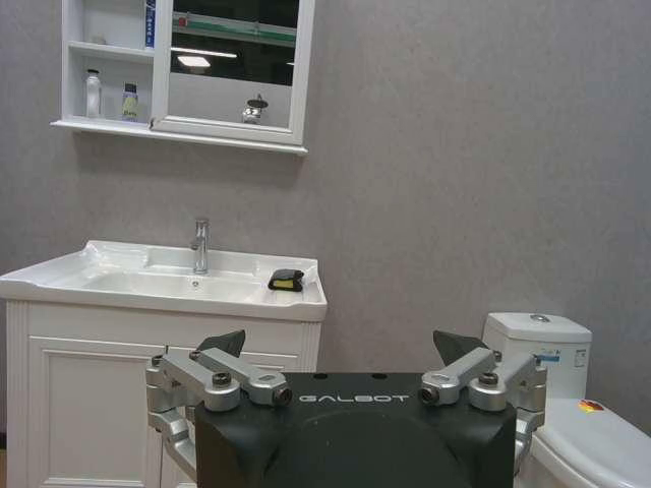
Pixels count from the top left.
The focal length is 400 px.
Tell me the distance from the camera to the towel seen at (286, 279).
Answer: Around 1.22 m.
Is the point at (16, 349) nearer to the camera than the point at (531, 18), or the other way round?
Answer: The point at (16, 349) is closer to the camera.
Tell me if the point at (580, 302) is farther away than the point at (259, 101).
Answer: yes
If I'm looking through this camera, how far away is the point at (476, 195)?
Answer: The point at (476, 195) sits about 1.45 m away.
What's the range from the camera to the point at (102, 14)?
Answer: 1.27 m.
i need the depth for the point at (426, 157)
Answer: It's about 1.42 m away.
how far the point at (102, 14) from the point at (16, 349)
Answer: Roughly 1.04 m.
